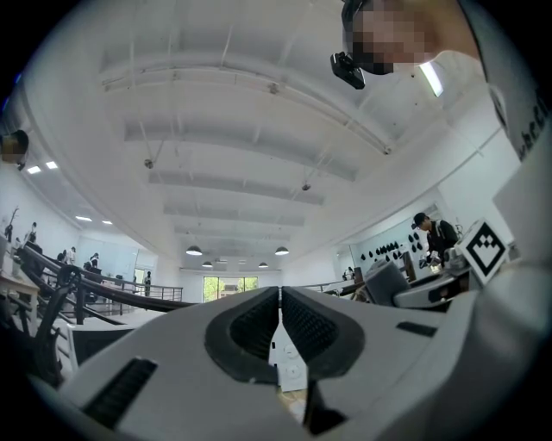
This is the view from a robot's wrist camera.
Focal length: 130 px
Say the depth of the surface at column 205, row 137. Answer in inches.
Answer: Approx. 80.6 in
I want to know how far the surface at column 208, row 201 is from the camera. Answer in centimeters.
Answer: Approx. 388.6 cm
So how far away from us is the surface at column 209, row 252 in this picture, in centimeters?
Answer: Approx. 635.5 cm
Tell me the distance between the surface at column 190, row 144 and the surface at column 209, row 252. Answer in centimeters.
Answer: Approx. 577.3 cm
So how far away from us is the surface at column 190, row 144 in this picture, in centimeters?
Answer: Approx. 198.6 cm
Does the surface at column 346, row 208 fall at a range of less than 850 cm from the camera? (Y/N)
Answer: Y
